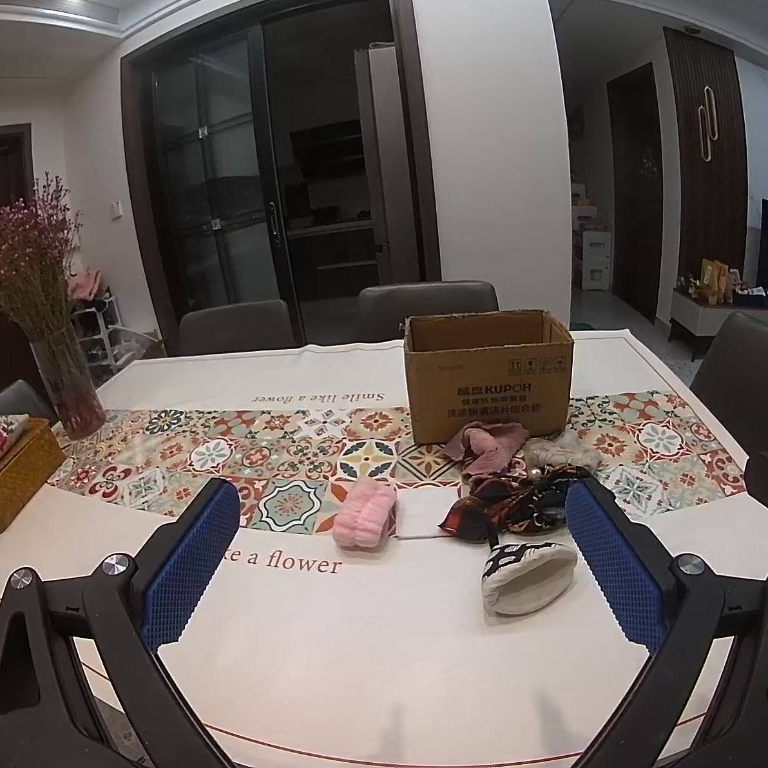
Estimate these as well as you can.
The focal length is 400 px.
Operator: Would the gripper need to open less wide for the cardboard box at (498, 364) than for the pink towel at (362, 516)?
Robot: No
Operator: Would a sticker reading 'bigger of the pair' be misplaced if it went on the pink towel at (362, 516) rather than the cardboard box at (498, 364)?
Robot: Yes
